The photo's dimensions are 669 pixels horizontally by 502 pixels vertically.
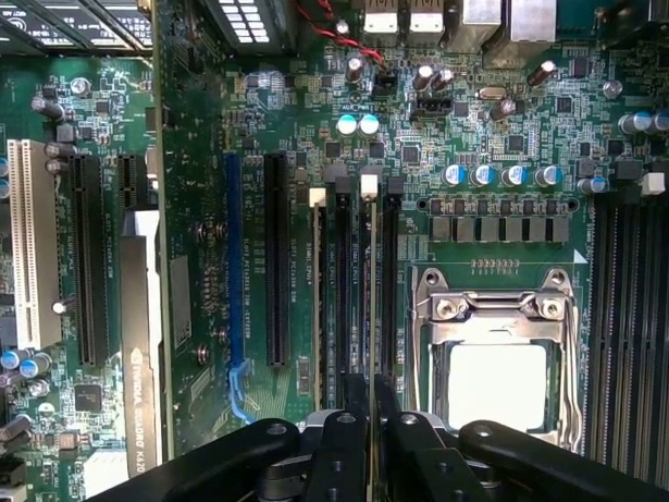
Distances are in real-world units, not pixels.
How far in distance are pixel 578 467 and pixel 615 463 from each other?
0.470 ft

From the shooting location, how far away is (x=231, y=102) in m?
0.185

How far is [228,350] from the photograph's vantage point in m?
0.178

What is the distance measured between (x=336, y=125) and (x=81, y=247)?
0.119m

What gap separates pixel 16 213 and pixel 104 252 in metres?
0.035

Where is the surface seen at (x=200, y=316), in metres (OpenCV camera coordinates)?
(-0.045, 0.022, 0.143)

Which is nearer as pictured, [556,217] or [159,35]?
[159,35]

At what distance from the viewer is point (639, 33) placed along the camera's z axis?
169mm

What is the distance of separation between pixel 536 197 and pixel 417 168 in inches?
2.14

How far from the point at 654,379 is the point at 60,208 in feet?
0.902

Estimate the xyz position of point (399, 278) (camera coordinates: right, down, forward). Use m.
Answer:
(0.029, 0.012, 0.188)

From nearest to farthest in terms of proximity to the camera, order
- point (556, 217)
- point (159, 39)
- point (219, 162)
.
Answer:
point (159, 39) → point (219, 162) → point (556, 217)

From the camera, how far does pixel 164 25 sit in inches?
4.58

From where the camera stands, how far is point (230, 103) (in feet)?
0.606

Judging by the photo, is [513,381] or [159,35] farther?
[513,381]

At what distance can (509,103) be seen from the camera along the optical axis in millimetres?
173

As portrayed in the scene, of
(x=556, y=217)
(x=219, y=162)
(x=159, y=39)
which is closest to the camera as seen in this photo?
(x=159, y=39)

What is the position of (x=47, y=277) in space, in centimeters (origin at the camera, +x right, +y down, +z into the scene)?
(-12.0, 1.1, 17.8)

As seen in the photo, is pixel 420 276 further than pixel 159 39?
Yes

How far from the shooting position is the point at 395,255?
7.22 inches

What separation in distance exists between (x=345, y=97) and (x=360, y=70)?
1.3 centimetres

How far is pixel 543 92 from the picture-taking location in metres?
0.185

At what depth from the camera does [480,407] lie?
18.5 cm
